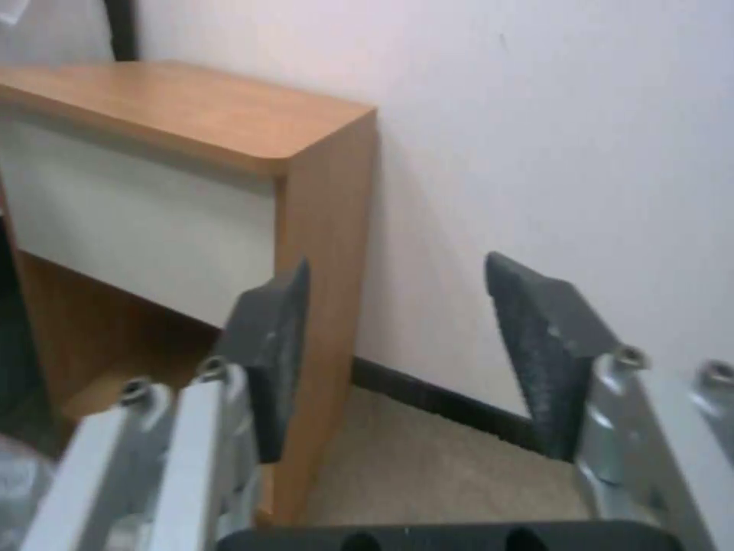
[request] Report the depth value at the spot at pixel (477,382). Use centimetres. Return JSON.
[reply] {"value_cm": 71.7}
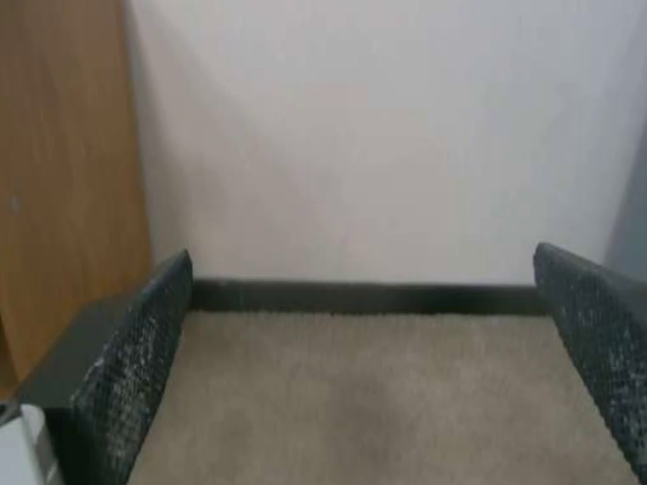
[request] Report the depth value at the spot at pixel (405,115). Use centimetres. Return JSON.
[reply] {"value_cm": 62.3}
